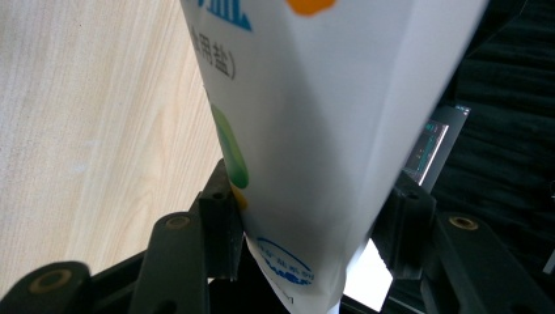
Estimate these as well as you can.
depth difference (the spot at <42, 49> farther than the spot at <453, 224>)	2.7 inches
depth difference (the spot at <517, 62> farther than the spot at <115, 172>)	54.6 inches
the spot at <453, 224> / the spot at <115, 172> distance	8.5 inches
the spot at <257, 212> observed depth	3.1 inches
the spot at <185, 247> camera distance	2.4 inches
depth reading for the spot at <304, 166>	2.4 inches
